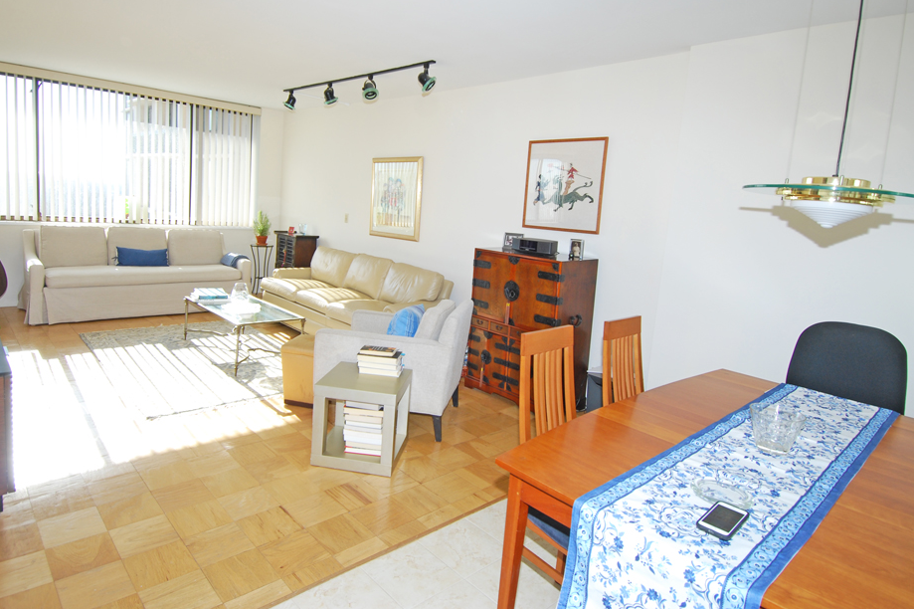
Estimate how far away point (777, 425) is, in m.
1.679
